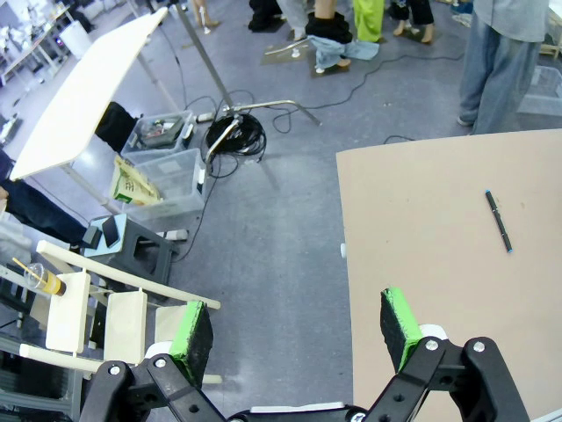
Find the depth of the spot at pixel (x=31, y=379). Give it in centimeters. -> about 120.9 centimeters
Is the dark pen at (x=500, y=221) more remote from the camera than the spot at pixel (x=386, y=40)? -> no
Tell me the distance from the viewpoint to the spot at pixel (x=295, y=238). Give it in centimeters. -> about 157.0 centimeters
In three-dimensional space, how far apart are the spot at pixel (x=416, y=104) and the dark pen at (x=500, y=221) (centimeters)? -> about 152.4 centimeters
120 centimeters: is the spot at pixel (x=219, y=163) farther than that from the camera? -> yes
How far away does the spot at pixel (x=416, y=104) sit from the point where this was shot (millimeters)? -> about 1777 millimeters
